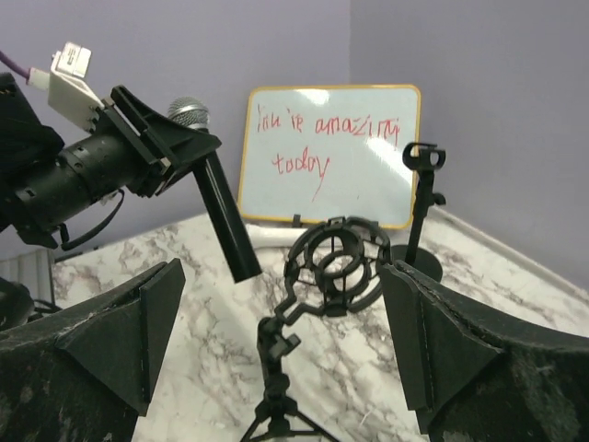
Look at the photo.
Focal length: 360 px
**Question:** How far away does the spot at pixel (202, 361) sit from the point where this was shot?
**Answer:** 0.49m

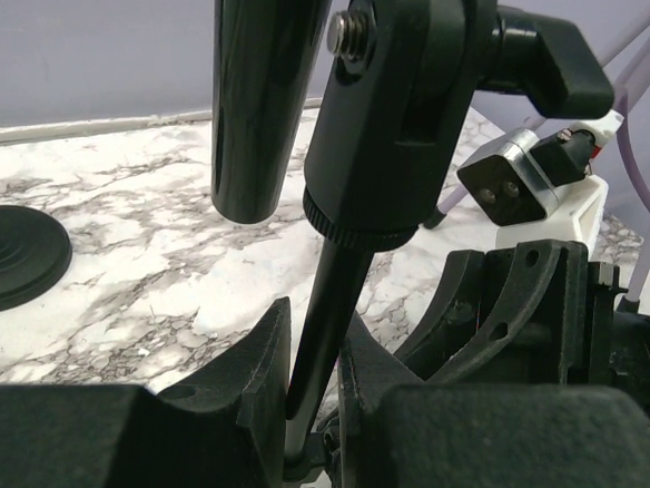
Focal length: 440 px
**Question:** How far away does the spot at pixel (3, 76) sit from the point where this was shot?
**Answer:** 0.47m

